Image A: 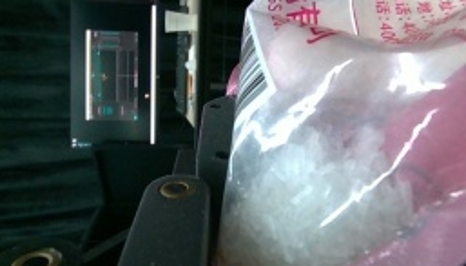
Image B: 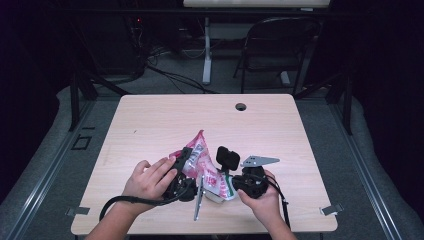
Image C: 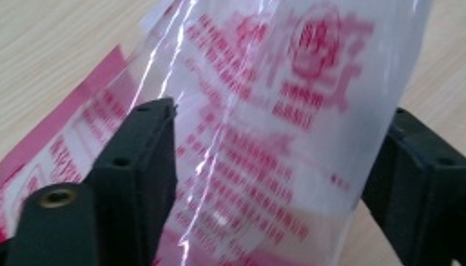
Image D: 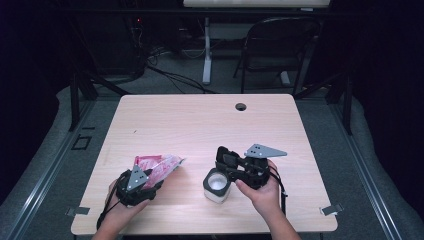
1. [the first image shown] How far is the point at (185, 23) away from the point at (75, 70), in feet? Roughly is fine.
approx. 2 feet
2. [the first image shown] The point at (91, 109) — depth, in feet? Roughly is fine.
approx. 5 feet
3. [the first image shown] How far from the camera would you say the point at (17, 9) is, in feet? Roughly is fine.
approx. 6 feet
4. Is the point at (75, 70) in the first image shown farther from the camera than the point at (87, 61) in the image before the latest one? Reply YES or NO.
YES
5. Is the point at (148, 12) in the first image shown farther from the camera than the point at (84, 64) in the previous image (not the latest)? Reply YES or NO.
YES
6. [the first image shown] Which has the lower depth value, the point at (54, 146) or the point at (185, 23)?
the point at (185, 23)
